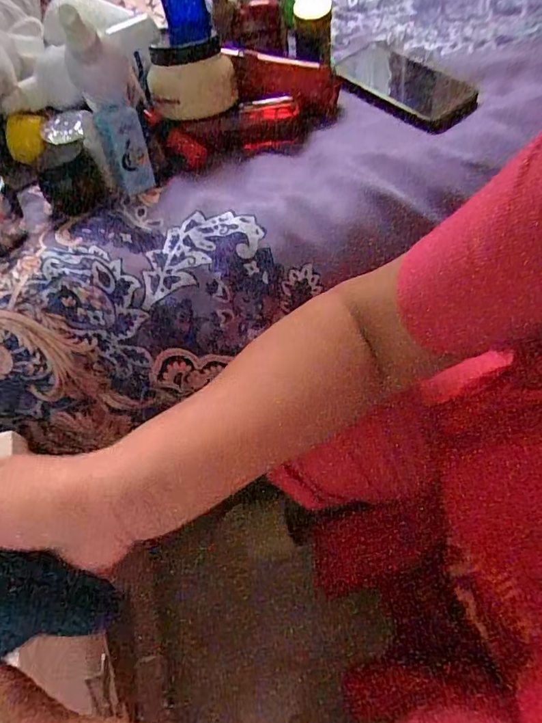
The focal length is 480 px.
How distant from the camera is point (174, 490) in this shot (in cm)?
26.2

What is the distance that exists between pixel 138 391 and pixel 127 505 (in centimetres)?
20.7

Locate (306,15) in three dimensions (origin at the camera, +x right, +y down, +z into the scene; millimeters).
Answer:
(39, -379, 522)

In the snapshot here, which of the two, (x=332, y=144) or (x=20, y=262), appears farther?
(x=332, y=144)

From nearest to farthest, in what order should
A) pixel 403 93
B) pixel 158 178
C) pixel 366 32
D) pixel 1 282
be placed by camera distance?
pixel 1 282
pixel 158 178
pixel 403 93
pixel 366 32

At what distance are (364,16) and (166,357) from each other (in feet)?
1.723

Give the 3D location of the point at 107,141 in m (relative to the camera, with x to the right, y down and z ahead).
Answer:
(-0.152, -0.205, 0.444)

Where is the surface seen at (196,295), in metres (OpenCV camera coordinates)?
(-0.066, -0.058, 0.419)

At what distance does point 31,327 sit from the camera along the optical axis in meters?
0.392

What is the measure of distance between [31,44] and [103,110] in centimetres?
16.9

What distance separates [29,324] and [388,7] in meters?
0.606

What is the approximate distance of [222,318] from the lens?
0.429 m

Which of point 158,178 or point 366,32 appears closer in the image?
point 158,178

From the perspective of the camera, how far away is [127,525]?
0.247 m

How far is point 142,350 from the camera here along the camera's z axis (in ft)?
1.386

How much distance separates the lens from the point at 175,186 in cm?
46.7

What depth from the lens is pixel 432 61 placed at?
1.802 ft

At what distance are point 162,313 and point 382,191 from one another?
0.241m

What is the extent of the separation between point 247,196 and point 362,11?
376 millimetres

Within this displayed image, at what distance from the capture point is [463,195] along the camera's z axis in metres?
0.460

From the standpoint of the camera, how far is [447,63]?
54.4 centimetres

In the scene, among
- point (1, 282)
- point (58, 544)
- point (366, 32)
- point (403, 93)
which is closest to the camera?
point (58, 544)

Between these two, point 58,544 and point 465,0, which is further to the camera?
point 465,0
